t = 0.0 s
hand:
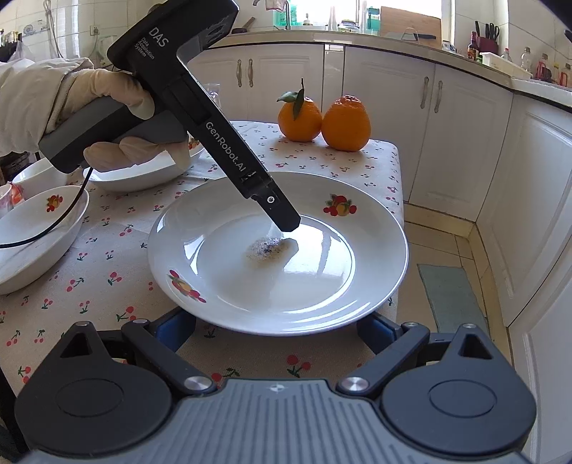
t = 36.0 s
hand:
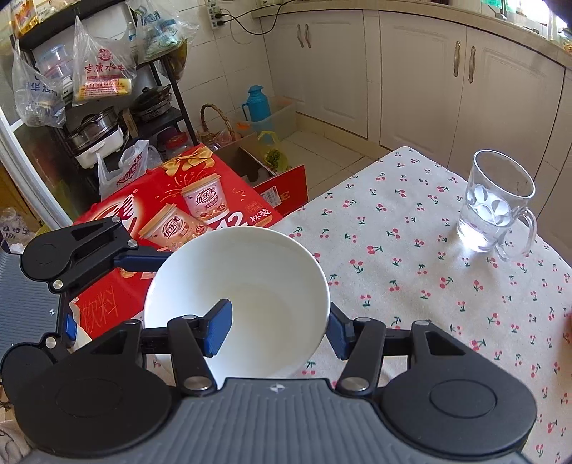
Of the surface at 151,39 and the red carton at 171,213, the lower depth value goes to the red carton at 171,213.
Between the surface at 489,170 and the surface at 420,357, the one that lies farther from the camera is the surface at 489,170.
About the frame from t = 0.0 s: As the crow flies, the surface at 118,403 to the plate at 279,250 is 15 centimetres.
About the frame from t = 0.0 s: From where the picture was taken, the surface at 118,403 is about 4 centimetres away.
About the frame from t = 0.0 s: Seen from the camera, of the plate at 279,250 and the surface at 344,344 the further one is the plate at 279,250.
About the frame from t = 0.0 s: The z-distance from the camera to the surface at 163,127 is 15 centimetres.
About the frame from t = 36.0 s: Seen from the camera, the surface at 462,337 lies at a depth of 20 centimetres.
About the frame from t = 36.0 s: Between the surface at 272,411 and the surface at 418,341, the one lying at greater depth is the surface at 418,341.
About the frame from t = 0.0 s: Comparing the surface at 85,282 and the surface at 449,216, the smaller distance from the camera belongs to the surface at 85,282.
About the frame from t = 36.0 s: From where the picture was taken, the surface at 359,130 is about 125 centimetres away.
